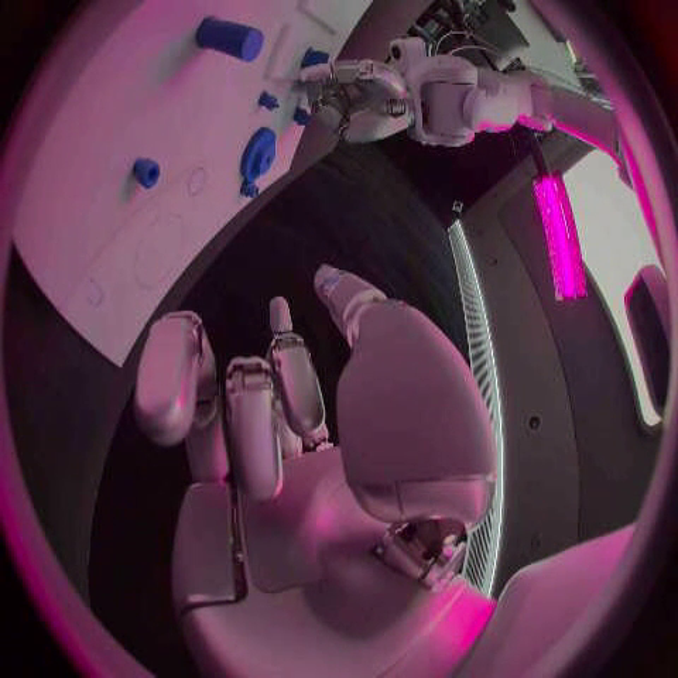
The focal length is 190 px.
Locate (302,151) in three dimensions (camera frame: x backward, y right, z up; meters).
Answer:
(-0.355, -0.070, 0.347)

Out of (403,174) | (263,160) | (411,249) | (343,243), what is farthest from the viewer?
(403,174)

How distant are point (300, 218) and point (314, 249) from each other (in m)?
0.158

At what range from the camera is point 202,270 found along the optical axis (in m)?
0.252

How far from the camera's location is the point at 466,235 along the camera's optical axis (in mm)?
1824

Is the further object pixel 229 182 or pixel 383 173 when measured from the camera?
pixel 383 173

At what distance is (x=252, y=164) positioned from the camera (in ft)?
0.609

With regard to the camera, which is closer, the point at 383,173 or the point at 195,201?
the point at 195,201

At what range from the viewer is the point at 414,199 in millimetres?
1767

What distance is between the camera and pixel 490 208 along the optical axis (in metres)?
1.541

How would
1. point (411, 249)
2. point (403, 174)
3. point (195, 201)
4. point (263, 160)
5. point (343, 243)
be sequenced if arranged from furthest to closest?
point (403, 174)
point (411, 249)
point (343, 243)
point (263, 160)
point (195, 201)

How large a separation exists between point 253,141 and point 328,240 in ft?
2.541

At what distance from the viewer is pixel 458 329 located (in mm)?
1401

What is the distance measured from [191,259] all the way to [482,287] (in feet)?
6.663

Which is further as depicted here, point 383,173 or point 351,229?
point 383,173

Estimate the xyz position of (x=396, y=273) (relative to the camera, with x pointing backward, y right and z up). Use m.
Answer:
(-1.124, 0.393, 0.328)

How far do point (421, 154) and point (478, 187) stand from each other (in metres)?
0.800

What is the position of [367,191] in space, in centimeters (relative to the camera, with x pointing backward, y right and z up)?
(-126.5, 26.4, 89.7)

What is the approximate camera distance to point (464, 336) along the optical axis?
142.8 cm

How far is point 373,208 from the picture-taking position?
1224mm

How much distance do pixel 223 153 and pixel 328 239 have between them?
81.4cm

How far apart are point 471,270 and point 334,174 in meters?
1.542

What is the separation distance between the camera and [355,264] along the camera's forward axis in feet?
3.136
